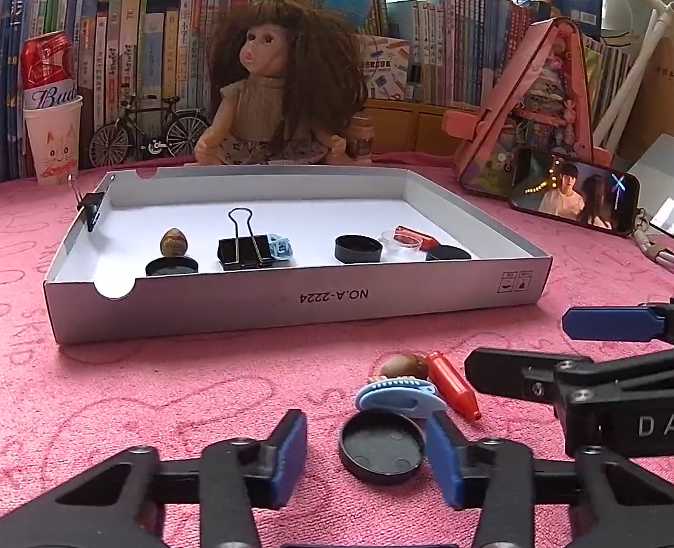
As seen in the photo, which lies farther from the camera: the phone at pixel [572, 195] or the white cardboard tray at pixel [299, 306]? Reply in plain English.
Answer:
The phone, by depth.
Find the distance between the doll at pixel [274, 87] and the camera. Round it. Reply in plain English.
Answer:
I'd estimate 51 cm.
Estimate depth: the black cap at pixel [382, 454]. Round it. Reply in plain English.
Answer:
The camera is 16 cm from the black cap at pixel [382, 454].
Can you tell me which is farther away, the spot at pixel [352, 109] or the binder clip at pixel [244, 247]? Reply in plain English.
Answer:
The more distant is the spot at pixel [352, 109].
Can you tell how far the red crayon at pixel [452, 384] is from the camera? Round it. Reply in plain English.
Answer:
Looks like 20 cm.
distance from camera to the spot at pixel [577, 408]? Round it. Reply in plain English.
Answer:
About 11 cm.
